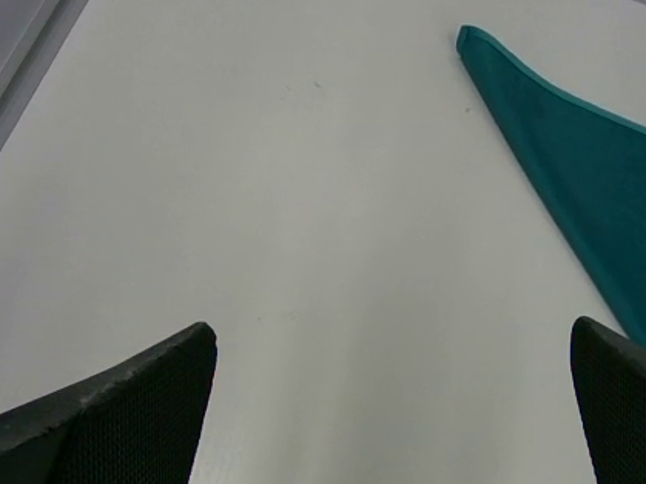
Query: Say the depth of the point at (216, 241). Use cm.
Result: 44.3
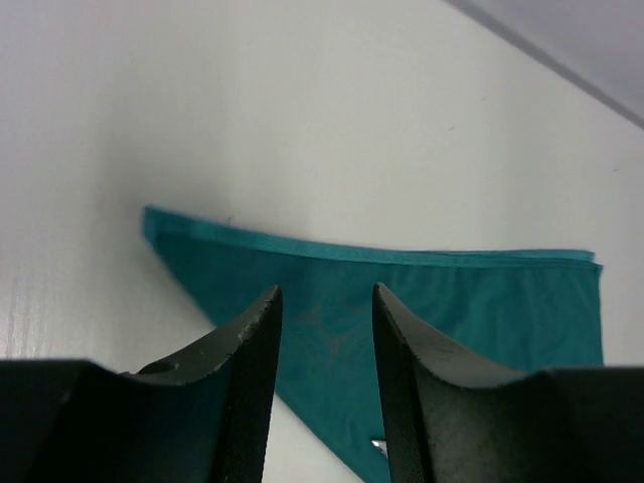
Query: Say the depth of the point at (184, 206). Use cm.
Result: 19.8
